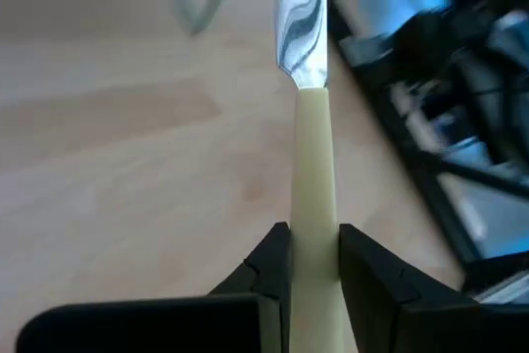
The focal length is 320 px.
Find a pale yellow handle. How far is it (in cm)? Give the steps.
Location: (315, 295)
Opposite edges: (291, 220), (336, 220)
Size in the image = 336 - 291 = 45 px
Physical size ~ 1.5 cm
Distance from the camera = focal length * physical size / size in the image = 320 * 1.5 / 45 = 10.7 cm
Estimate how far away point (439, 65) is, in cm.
46.6
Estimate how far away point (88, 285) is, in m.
0.206
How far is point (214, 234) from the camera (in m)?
0.274
